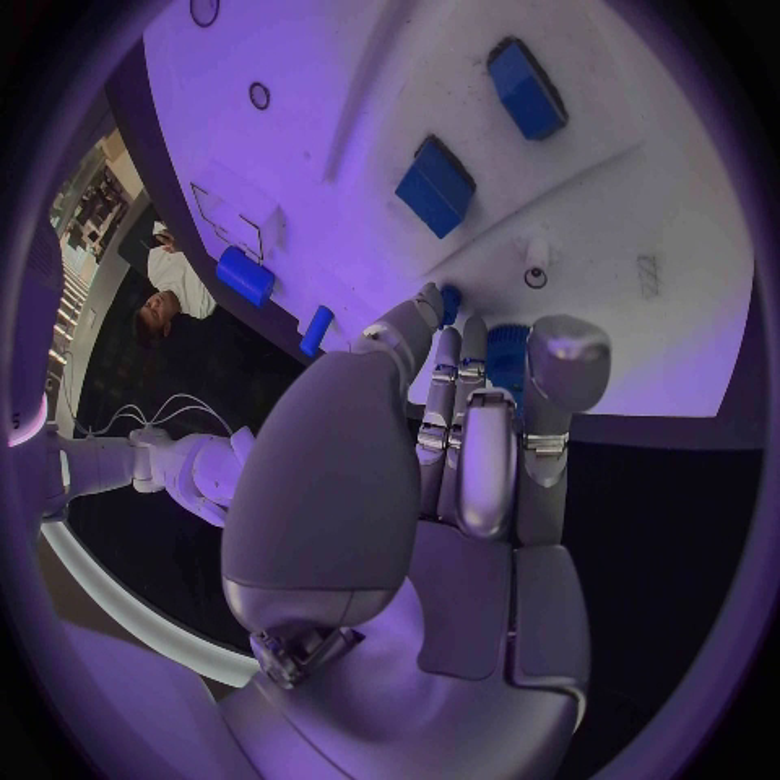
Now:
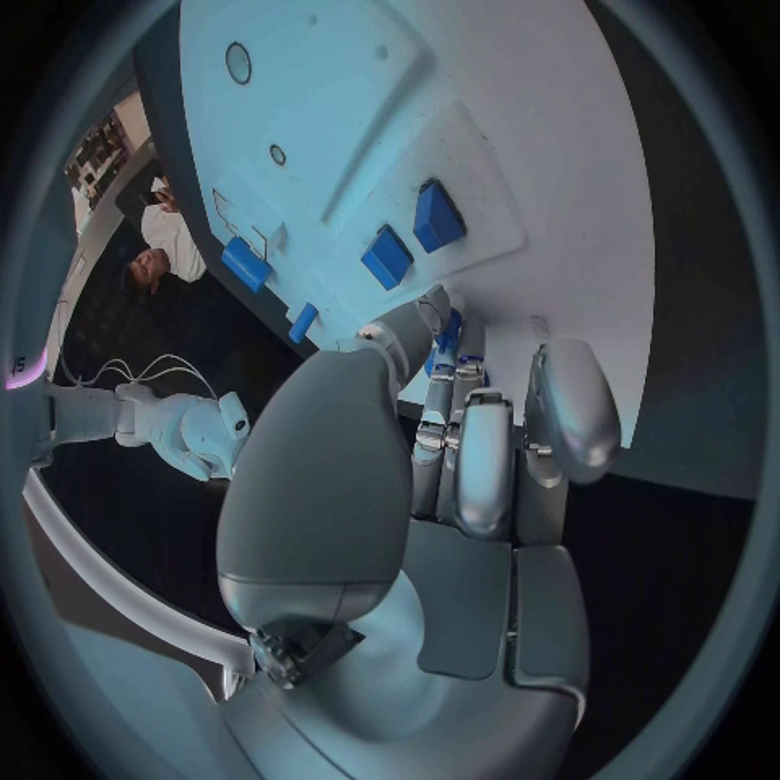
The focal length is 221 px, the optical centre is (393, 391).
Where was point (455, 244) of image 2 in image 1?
[550, 144]
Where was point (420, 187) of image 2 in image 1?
[488, 56]
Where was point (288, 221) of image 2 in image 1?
[284, 199]
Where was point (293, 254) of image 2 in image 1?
[296, 246]
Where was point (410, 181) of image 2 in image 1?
[469, 49]
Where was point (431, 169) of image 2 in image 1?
[504, 25]
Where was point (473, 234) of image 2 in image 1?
[576, 125]
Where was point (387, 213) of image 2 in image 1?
[431, 116]
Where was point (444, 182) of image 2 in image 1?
[528, 43]
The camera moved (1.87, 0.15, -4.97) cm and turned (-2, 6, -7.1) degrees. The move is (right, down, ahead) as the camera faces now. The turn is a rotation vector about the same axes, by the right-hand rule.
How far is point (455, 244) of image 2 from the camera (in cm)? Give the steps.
Match in image 1: (550, 144)
Lens distortion: too large to triangulate
Estimated depth: about 9.2 cm
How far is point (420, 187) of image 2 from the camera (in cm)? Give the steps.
Match in image 1: (488, 56)
Lens distortion: too large to triangulate
Estimated depth: about 7.8 cm
